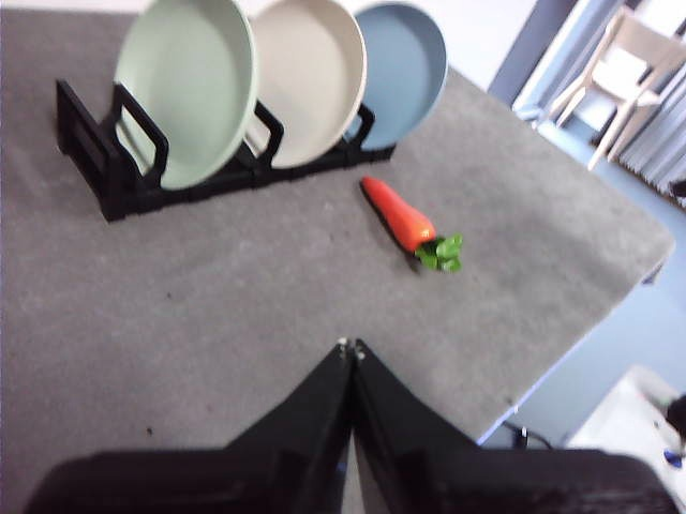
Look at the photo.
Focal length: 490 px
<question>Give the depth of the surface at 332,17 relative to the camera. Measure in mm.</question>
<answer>547 mm</answer>
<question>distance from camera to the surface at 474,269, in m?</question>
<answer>0.600 m</answer>
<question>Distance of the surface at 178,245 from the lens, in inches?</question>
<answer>18.3 in</answer>
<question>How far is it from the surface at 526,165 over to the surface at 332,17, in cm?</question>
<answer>46.7 cm</answer>
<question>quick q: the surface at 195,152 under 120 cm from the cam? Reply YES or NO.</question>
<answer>YES</answer>
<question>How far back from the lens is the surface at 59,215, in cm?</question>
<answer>44.4 cm</answer>
